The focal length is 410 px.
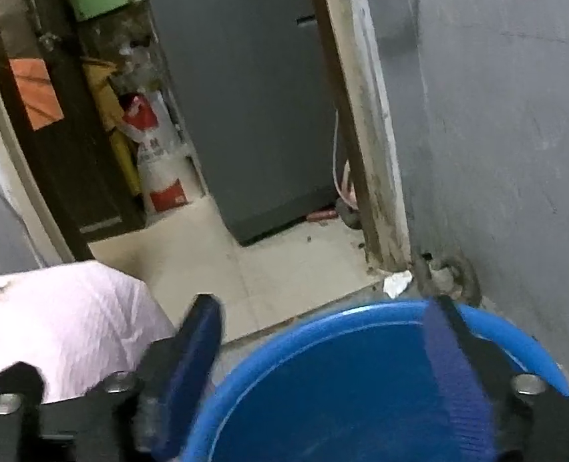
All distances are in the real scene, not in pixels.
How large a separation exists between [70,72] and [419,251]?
50.78 inches

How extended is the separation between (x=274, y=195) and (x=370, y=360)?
2.914 feet

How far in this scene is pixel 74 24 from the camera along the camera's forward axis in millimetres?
1319

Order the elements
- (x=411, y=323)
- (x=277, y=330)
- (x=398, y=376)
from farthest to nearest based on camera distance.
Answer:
(x=277, y=330), (x=398, y=376), (x=411, y=323)

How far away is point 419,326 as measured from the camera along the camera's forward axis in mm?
319

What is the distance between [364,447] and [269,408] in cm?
15.2

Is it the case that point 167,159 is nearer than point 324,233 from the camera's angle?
No

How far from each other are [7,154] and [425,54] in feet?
2.643

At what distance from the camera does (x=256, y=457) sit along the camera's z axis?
319 millimetres

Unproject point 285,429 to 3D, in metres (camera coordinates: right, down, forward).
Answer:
(-0.002, 0.185, 0.351)

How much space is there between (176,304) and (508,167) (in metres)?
0.913

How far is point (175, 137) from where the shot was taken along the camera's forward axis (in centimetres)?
156.5

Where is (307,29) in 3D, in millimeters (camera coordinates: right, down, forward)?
(55, -538, 1004)

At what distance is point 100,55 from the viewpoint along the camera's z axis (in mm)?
1486

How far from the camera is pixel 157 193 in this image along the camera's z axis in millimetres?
1601

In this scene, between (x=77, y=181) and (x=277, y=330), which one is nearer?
(x=277, y=330)

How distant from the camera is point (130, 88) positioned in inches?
58.95

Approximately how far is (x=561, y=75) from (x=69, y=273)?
59.7 centimetres

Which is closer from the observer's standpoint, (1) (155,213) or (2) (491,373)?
(2) (491,373)

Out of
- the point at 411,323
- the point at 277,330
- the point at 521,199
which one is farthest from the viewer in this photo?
the point at 277,330

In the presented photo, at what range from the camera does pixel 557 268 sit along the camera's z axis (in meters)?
0.546

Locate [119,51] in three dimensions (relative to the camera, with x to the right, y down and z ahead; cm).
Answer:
(-67.3, -69.8, 143.9)

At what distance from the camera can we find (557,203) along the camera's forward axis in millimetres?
502
